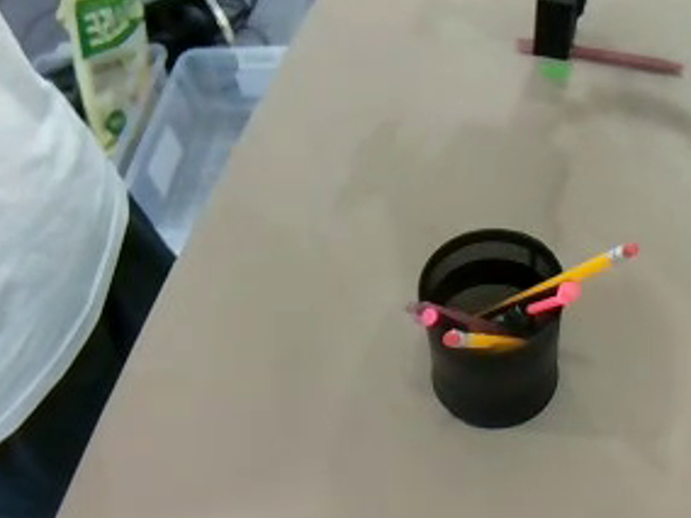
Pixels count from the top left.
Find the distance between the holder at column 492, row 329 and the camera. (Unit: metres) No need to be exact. 0.47 metres
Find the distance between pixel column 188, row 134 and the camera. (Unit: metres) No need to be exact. 2.03 metres
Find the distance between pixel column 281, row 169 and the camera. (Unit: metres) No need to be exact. 0.70 metres
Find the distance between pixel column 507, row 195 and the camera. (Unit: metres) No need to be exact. 0.65 metres
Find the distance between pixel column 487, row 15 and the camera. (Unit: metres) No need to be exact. 0.77 metres
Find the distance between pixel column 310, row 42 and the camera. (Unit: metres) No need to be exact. 0.78 metres
